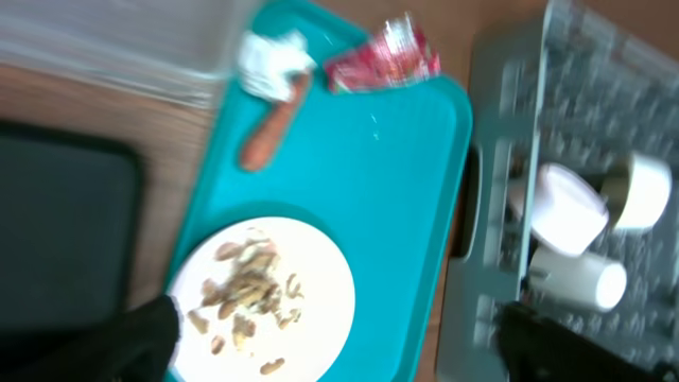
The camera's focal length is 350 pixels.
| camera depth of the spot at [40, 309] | 10.8 in |
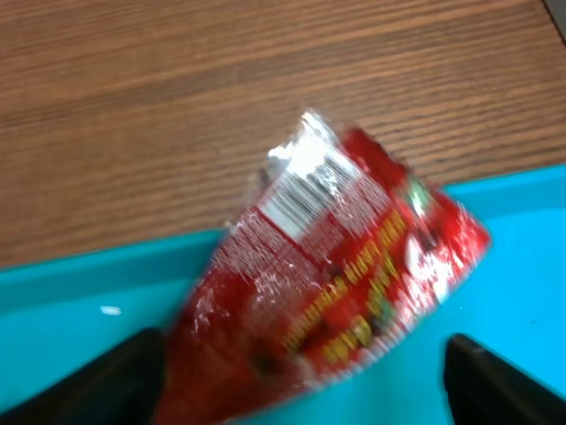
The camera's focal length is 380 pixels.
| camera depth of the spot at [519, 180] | 5.6 in |
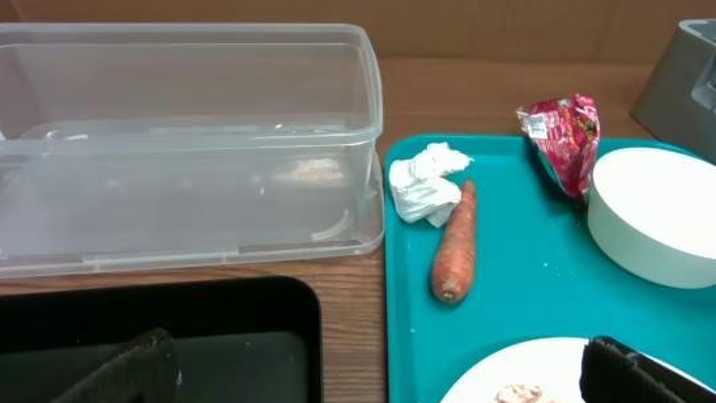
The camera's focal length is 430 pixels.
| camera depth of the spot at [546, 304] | 10.7 in |
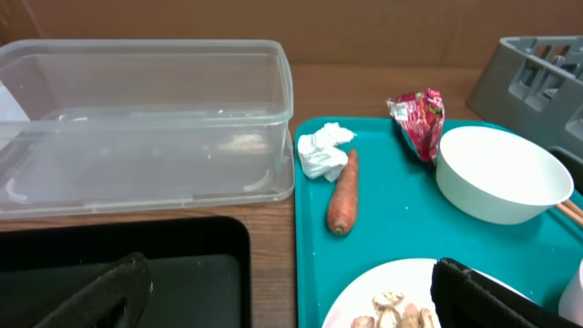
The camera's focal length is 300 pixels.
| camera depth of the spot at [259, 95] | 16.5 in |
